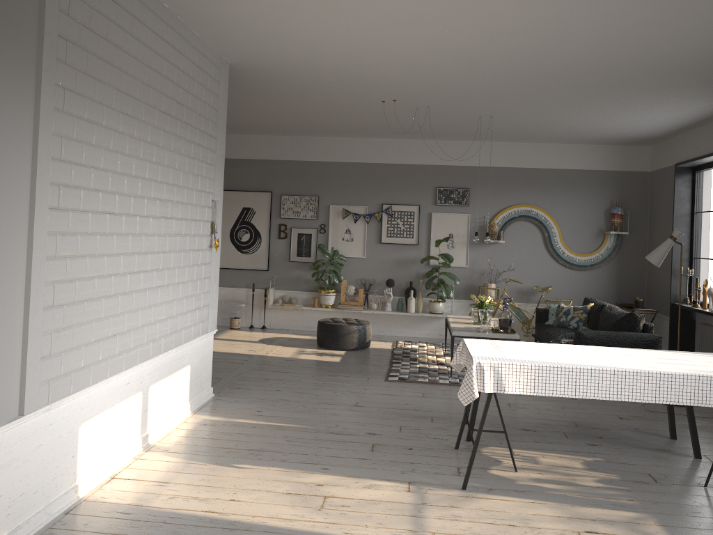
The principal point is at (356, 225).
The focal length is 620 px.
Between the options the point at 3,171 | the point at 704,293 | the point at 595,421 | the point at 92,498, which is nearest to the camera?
the point at 3,171

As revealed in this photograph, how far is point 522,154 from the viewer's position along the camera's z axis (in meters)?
9.25

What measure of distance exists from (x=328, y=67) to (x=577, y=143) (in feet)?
16.4

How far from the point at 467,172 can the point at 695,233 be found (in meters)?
3.17

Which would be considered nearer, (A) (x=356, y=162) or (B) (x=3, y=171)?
(B) (x=3, y=171)

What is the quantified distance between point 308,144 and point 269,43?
15.3 ft

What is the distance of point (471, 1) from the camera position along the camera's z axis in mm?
3892

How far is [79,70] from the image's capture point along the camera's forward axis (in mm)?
3174

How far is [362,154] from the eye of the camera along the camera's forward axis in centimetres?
949

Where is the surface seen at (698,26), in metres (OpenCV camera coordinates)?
(2.31, -1.34, 4.16)

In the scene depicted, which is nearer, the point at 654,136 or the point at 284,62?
the point at 284,62

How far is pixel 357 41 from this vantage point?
478 cm

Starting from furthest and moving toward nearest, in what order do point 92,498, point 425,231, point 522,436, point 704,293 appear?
point 425,231
point 704,293
point 522,436
point 92,498

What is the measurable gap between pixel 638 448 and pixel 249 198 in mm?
6633

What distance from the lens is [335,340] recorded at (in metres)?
7.93

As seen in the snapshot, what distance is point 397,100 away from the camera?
6.79m

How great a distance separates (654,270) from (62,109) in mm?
8147

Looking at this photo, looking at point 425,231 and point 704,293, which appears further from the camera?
point 425,231

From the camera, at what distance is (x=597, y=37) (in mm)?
4465

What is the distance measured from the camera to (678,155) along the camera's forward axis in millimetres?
8095

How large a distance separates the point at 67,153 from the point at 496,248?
282 inches

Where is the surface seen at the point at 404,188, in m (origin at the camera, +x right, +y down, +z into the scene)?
(0.73, -0.56, 9.42)

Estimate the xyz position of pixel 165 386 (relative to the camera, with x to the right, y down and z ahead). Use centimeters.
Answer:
(-139, 117, 449)
